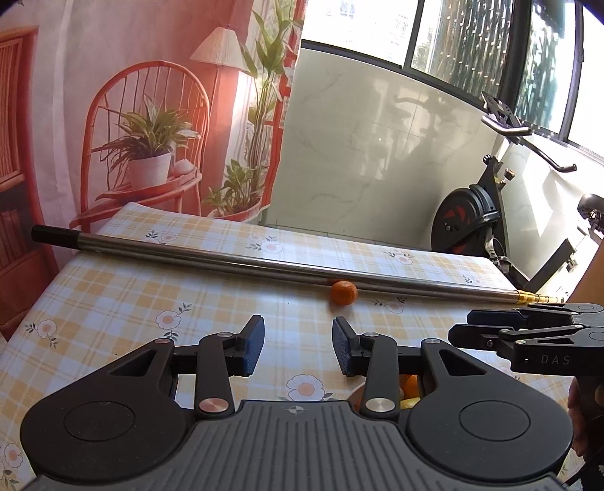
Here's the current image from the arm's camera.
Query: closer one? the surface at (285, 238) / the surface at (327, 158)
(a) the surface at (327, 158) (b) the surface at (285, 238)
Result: (b)
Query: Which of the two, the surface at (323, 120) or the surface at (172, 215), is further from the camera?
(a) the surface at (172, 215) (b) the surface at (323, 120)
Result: (b)
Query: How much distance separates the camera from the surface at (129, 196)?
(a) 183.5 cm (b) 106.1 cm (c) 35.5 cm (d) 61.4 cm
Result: (d)
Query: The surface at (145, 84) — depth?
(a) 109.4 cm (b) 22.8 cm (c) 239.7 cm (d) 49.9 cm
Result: (d)
